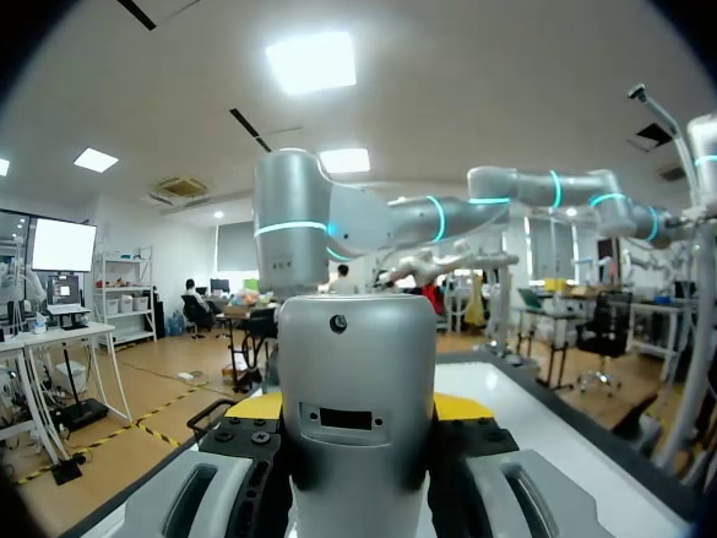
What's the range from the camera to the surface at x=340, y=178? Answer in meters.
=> 3.928 meters
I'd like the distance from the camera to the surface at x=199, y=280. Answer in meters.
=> 4.980 meters
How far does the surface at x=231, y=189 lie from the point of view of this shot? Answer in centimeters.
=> 391.5 centimeters
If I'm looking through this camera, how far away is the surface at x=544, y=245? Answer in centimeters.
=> 389.1 centimeters
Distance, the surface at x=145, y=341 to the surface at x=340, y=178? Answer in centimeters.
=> 447.7 centimeters
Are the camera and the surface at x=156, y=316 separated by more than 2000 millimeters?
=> yes
